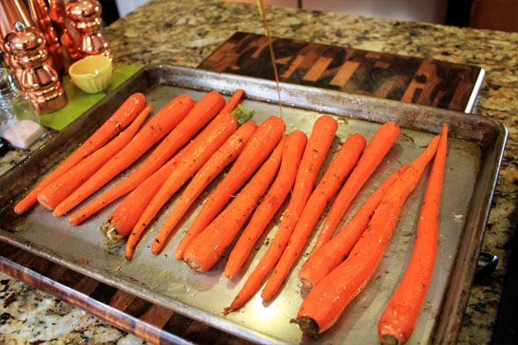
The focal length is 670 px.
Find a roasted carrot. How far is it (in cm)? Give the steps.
Position in the image: (361, 255)
Endpoints: (308, 334), (438, 135)
Size in the image = √((438 − 308)² + (334 − 135)²) = 238 px
Real size ≈ 22.0 cm
Distance from the camera = focal length × real size ÷ size in the image = 670 × 22.0 ÷ 238 = 61.9 cm
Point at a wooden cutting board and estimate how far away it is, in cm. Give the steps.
Position in the image: (351, 69)
Endpoints: (214, 51), (478, 88)
Size in the image = √((478 − 214)² + (88 − 51)²) = 267 px
Real size ≈ 34.6 cm
Distance from the camera = focal length × real size ÷ size in the image = 670 × 34.6 ÷ 267 = 86.8 cm
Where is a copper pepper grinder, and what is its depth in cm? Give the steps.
Position in the image: (35, 68)
Endpoints: (15, 23), (54, 110)
Size in the image = √((54 − 15)² + (110 − 23)²) = 95 px
Real size ≈ 11.7 cm
Distance from the camera = focal length × real size ÷ size in the image = 670 × 11.7 ÷ 95 = 82.5 cm
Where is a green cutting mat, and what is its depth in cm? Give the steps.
Position in the image: (82, 98)
Endpoints: (43, 125), (137, 66)
Size in the image = √((137 − 43)² + (125 − 66)²) = 111 px
Real size ≈ 14.4 cm
Distance from the camera = focal length × real size ÷ size in the image = 670 × 14.4 ÷ 111 = 86.9 cm
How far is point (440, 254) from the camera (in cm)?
63.9
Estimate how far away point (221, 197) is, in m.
0.703
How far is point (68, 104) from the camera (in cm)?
86.7
